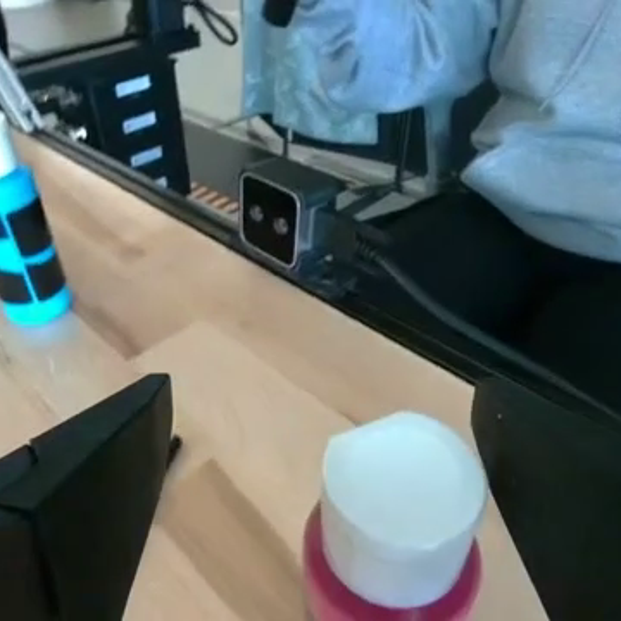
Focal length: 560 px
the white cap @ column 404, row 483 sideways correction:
Right 11 mm
